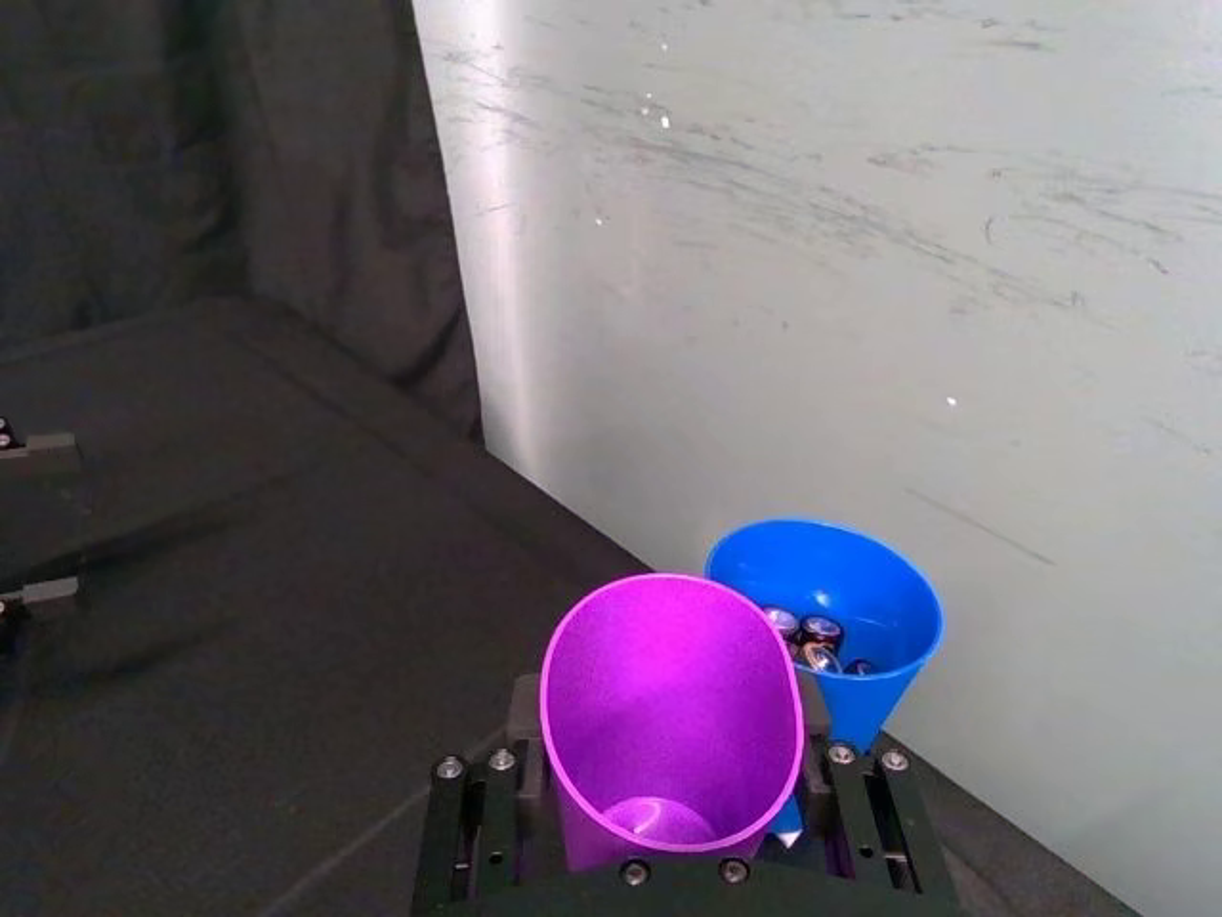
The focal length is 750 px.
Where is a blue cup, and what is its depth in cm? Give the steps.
Location: (804, 568)
Opposite edges: (771, 520), (904, 692)
Apparent size = √((904 - 771)² + (692 - 520)²) = 217 px
Real size ≈ 6.3 cm
Depth = focal length × real size / apparent size = 750 × 6.3 / 217 = 21.8 cm
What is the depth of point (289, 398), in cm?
61.0
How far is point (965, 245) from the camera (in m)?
0.52
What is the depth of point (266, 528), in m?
0.48
